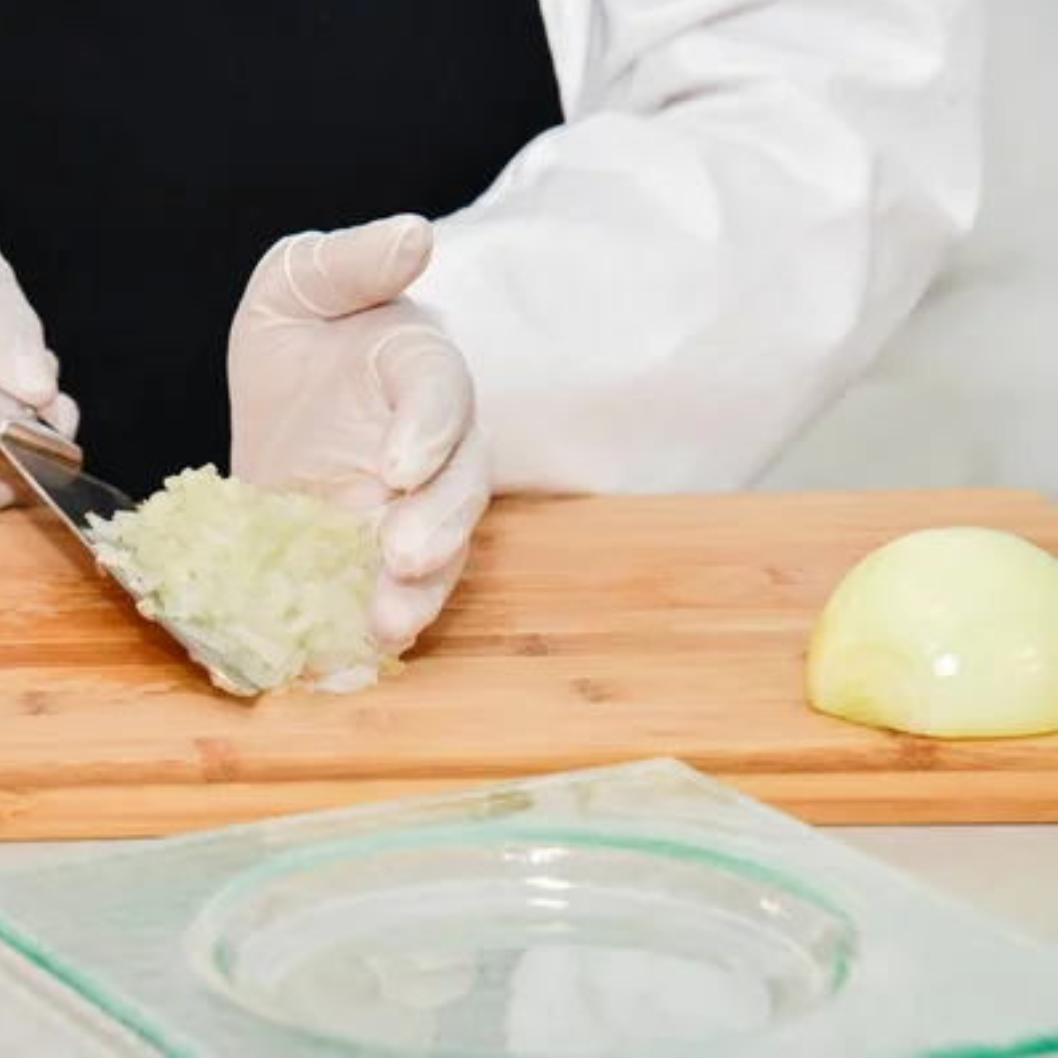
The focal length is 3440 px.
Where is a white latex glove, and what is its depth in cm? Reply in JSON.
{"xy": [362, 408], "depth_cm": 110.4}
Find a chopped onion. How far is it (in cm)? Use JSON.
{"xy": [253, 578], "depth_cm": 100.9}
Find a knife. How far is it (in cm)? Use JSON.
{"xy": [67, 493], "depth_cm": 108.6}
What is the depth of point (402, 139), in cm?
132.1
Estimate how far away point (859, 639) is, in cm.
96.6
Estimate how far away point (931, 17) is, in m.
1.333
